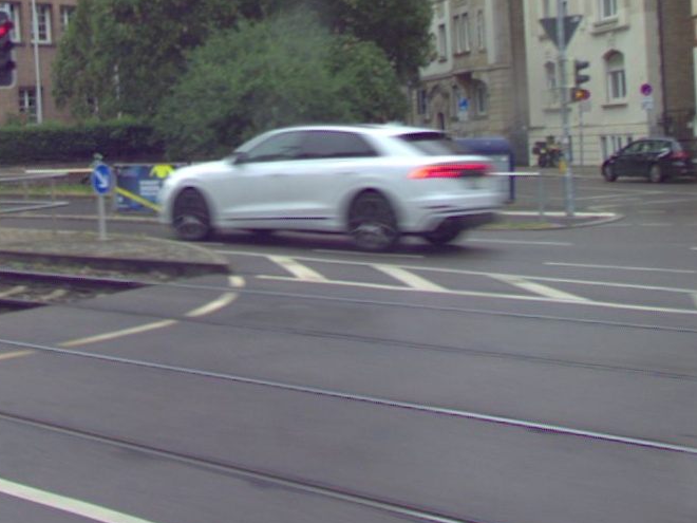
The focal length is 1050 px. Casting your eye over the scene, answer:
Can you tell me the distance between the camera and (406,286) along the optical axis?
33.7ft

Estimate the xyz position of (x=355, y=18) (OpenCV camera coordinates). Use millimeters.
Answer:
(155, -5533, 25176)

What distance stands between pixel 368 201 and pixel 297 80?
7999mm

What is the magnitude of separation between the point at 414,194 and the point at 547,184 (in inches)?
59.2

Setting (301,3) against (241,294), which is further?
(301,3)

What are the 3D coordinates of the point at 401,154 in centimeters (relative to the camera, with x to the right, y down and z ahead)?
(63, -129, 1364)

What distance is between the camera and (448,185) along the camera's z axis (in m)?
13.4

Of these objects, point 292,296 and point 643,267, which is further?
point 643,267

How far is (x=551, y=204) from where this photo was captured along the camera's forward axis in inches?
516

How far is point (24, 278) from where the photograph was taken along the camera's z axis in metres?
12.0

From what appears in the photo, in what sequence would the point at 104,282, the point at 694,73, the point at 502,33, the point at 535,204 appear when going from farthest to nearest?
the point at 502,33, the point at 694,73, the point at 535,204, the point at 104,282

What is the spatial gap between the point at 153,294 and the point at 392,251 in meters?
4.41

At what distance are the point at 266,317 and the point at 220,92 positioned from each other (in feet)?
44.6

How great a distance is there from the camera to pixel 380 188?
13.7 m

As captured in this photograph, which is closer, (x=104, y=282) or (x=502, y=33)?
(x=104, y=282)

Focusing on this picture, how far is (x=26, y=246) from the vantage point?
1306cm

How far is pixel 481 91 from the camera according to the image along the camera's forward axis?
61.2m

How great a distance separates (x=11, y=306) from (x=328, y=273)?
130 inches

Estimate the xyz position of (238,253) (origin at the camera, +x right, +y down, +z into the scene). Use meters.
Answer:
(-1.36, -0.09, 13.16)

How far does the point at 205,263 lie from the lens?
454 inches

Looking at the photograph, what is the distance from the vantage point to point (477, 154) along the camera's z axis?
43.2 ft

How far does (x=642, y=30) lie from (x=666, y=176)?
11.0 meters

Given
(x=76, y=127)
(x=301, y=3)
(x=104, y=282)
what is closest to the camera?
(x=104, y=282)
